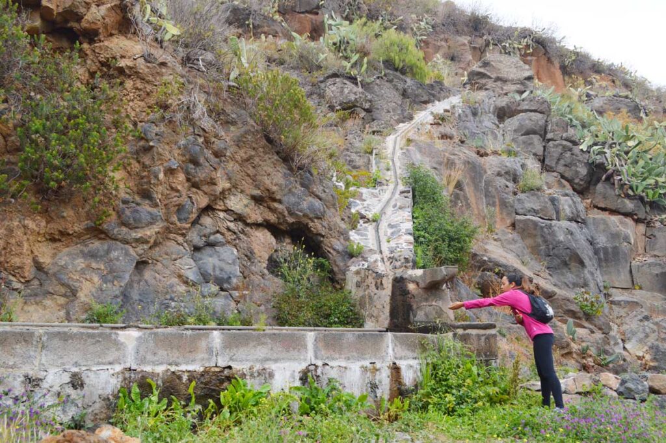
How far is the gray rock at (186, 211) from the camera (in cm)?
800.8
